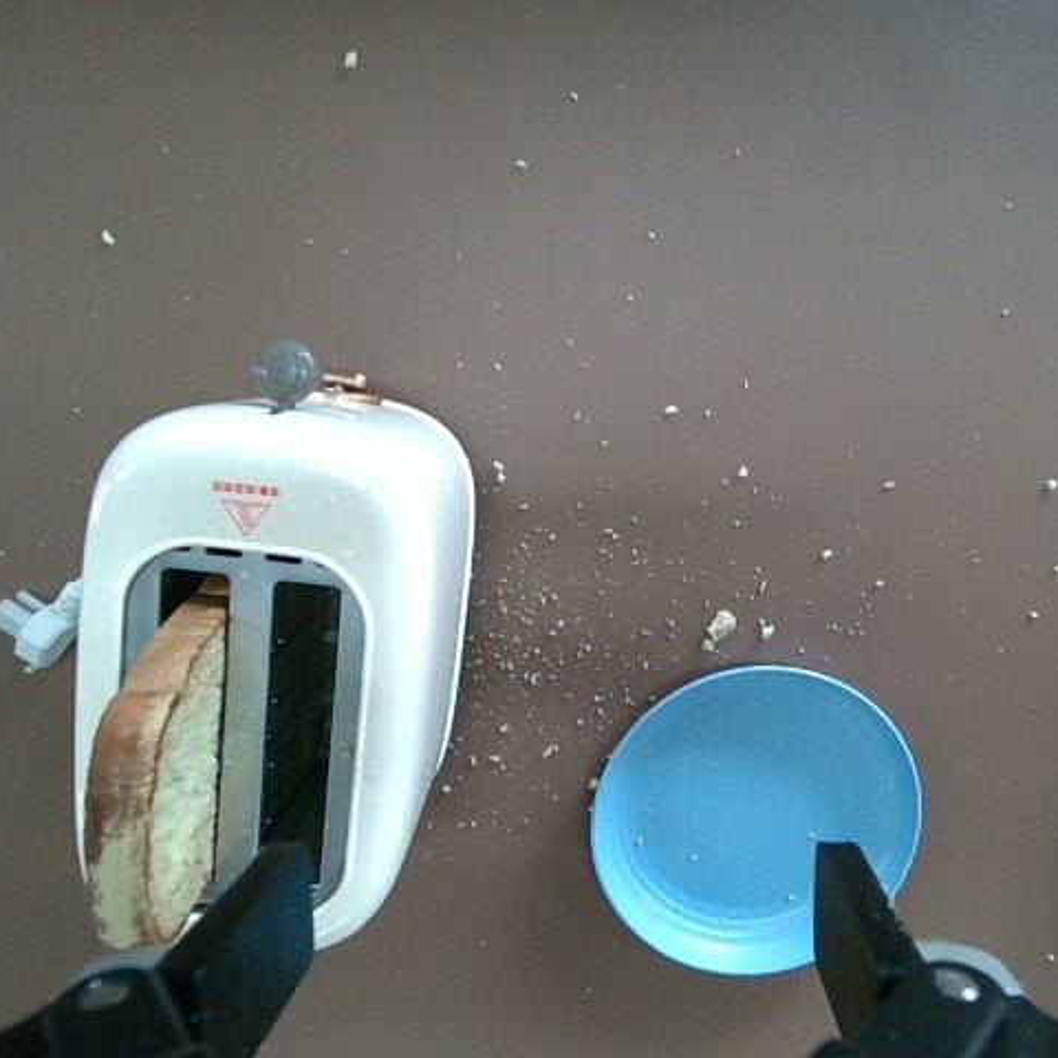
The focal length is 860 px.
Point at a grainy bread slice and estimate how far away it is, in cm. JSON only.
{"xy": [150, 799], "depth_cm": 26.0}
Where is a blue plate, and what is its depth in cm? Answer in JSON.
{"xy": [761, 761], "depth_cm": 51.3}
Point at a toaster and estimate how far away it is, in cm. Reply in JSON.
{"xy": [316, 494], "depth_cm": 31.0}
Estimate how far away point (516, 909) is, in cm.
52.6
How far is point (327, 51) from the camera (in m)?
0.431
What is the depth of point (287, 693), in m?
0.347
